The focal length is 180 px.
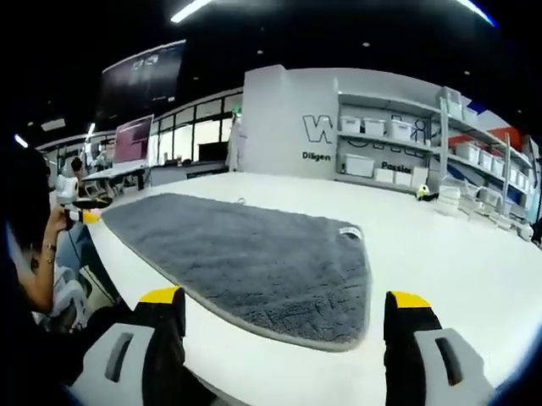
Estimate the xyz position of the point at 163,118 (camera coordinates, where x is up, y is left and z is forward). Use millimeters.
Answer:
(3097, 3941, 4420)

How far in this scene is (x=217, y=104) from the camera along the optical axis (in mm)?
3656

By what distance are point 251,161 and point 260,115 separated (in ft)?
2.809

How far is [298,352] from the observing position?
0.392ft

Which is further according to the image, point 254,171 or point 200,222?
point 254,171

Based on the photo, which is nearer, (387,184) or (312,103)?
(387,184)

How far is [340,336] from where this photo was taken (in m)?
0.129

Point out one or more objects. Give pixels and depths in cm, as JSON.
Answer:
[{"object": "grey plush towel", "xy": [246, 254], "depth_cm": 26.3}, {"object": "white label", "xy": [350, 232], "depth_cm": 34.8}]

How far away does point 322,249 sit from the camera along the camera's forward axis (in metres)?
0.284

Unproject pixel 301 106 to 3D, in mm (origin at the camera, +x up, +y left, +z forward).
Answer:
(1731, -317, 2595)

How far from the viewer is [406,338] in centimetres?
6.1

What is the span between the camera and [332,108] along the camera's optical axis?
242.8 cm

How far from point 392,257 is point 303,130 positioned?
281.8 cm

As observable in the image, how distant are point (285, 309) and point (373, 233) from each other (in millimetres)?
297

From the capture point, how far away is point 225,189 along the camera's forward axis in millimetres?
732

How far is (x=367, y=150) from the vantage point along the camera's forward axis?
240.9 centimetres

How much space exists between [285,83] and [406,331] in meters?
3.372

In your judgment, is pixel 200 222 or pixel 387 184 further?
pixel 387 184
